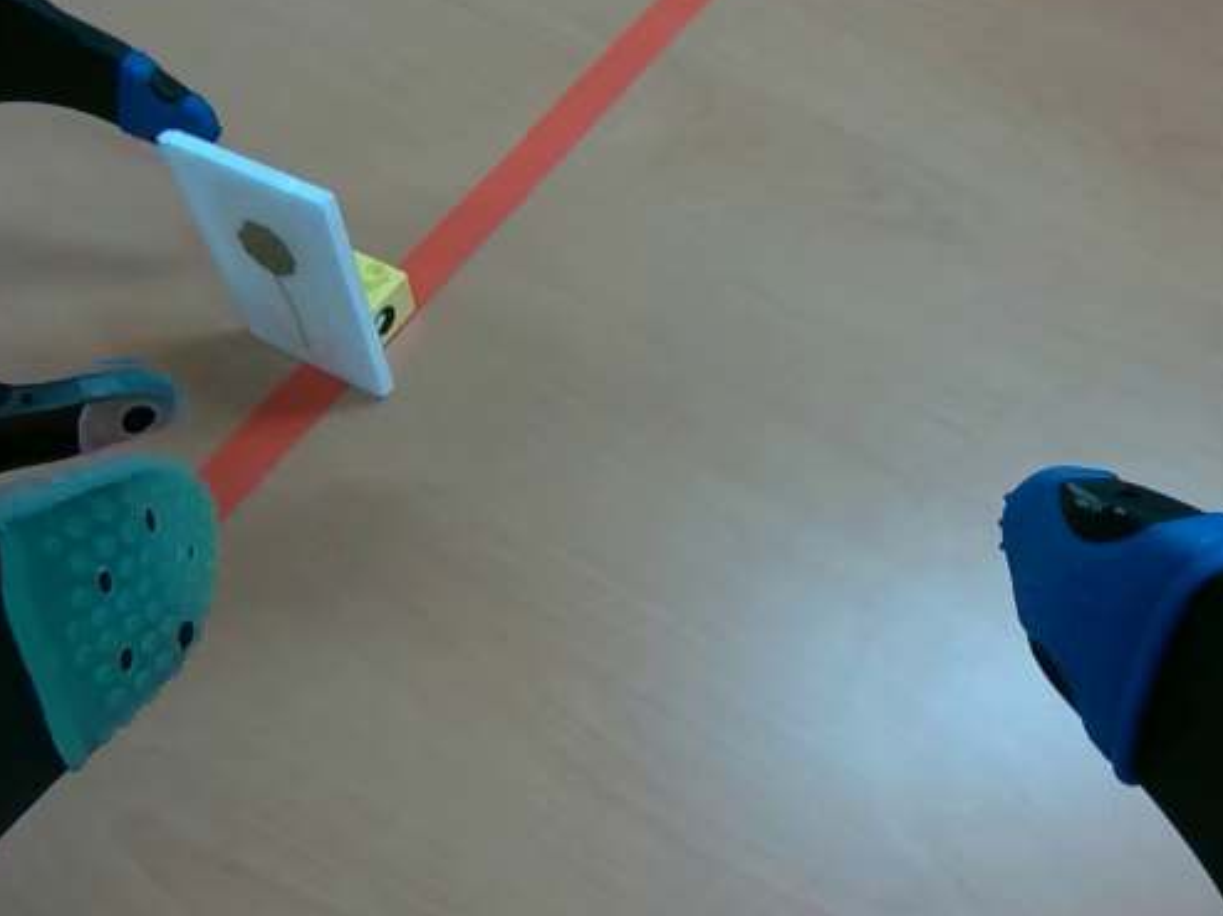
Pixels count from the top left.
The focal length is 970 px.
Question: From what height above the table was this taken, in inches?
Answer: 11.3 inches

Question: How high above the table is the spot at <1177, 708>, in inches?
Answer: 8.0 inches

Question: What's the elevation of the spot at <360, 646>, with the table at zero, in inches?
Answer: 0.0 inches

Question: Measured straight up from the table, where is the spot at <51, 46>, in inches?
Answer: 3.4 inches

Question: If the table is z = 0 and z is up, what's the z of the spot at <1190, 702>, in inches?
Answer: 8.1 inches

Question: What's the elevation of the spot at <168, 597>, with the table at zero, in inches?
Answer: 7.4 inches

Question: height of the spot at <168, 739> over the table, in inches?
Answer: 0.0 inches

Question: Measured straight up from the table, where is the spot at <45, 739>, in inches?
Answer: 7.7 inches

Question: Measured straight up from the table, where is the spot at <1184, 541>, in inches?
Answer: 8.3 inches

